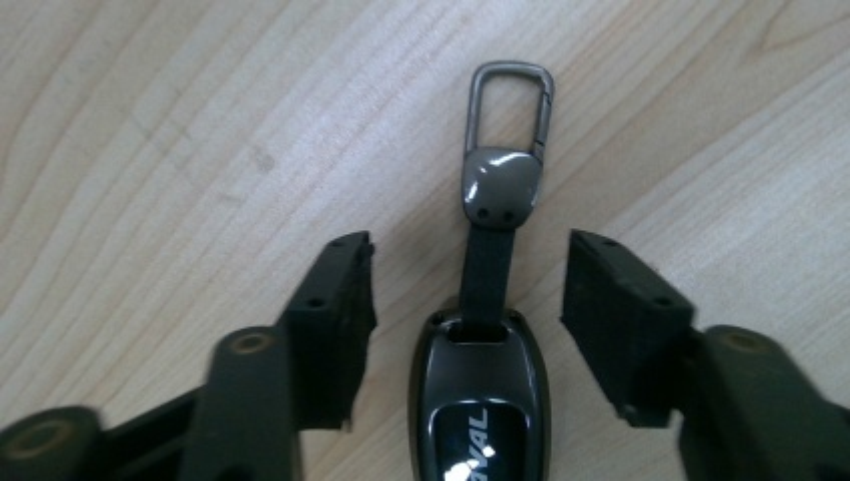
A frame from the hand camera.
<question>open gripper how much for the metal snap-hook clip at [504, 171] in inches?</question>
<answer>0.8 inches</answer>
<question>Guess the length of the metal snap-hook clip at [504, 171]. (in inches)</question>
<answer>1.7 inches</answer>
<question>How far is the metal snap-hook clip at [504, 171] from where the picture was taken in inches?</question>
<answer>4.4 inches</answer>
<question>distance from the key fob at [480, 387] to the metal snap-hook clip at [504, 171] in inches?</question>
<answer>2.3 inches</answer>
